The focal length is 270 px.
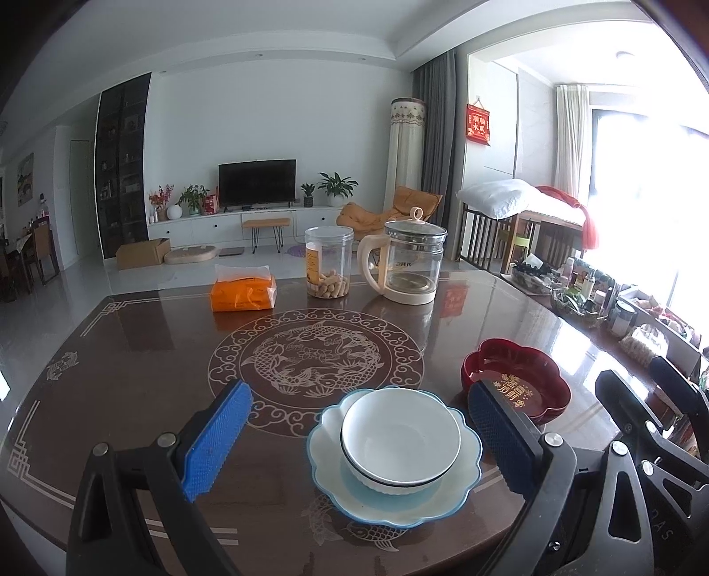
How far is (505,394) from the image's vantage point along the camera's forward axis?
340 mm

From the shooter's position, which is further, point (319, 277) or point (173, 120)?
point (173, 120)

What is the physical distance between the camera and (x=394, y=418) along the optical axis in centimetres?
26.6

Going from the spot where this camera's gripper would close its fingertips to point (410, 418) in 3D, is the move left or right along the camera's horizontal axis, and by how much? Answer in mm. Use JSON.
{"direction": "right", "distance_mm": 55}

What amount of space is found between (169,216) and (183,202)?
220 millimetres

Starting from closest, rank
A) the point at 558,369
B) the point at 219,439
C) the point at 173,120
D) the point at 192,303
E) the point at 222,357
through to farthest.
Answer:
the point at 219,439
the point at 558,369
the point at 222,357
the point at 192,303
the point at 173,120

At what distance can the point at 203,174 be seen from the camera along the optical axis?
2344 mm

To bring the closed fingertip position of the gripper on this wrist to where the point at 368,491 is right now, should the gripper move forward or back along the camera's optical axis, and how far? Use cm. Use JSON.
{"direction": "forward", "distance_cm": 9.5}

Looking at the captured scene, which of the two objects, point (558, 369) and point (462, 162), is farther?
point (462, 162)

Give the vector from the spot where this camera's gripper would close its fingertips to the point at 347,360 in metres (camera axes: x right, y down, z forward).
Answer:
(-0.017, 0.054, 0.303)

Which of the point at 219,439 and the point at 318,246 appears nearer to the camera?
the point at 219,439

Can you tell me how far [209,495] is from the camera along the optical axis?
0.202 m

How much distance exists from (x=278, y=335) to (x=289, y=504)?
314 mm

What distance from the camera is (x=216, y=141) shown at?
223.2 centimetres

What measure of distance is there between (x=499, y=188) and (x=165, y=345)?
216.6 cm

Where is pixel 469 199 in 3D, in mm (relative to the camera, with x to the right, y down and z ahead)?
(876, -830, 1921)

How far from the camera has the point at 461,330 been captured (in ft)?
1.750

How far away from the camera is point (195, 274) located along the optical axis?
202.2 cm

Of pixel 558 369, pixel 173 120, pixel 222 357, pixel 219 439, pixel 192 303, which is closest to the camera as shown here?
pixel 219 439

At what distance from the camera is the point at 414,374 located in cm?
40.9

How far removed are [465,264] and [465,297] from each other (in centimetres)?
193.9

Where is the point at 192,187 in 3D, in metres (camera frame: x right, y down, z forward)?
(-1.790, -1.263, 2.340)

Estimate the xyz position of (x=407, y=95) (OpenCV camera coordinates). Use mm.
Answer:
(575, -2473, 2487)

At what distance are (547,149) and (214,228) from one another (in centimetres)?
394.6

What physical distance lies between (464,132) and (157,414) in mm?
2776

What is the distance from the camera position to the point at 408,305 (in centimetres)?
61.8

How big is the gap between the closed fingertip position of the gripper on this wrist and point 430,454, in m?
0.156
